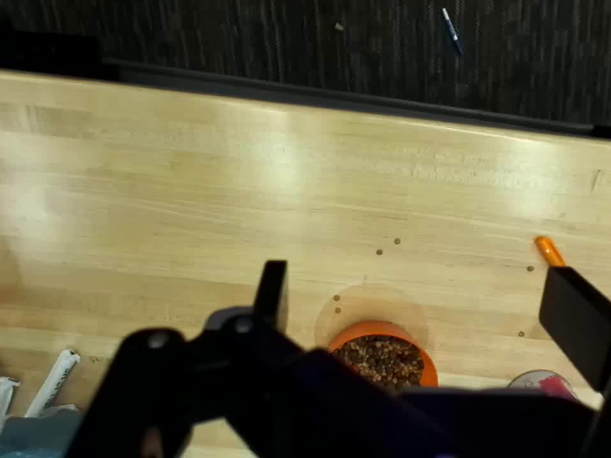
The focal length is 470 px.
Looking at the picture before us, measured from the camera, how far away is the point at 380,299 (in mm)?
490

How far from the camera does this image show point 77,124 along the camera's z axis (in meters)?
0.460

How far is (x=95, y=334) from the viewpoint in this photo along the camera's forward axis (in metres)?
0.531

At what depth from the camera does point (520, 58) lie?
1291 mm

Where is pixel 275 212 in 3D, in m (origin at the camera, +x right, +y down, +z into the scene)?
(-0.029, -0.016, 0.471)

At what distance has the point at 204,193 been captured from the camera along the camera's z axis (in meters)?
0.471

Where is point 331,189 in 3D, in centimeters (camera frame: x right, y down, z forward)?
(2.6, -3.9, 45.9)

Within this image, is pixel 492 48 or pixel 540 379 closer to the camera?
pixel 540 379

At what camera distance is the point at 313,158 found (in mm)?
452

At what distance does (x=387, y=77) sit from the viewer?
4.377 feet

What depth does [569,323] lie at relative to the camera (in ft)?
0.455

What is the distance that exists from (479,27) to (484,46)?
0.179ft

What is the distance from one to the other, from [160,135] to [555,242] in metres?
0.399

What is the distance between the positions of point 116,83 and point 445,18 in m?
1.094

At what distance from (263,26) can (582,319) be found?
1342 mm

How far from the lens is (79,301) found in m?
0.519

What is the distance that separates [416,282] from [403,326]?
53mm

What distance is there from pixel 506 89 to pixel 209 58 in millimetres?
865

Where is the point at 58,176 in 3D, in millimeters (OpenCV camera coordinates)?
(-243, -52, 477)

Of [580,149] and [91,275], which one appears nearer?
[580,149]

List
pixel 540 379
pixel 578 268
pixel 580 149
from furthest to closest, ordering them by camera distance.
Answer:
pixel 540 379 → pixel 578 268 → pixel 580 149

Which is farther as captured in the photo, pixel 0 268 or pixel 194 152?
pixel 0 268

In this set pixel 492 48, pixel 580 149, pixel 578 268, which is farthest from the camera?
pixel 492 48
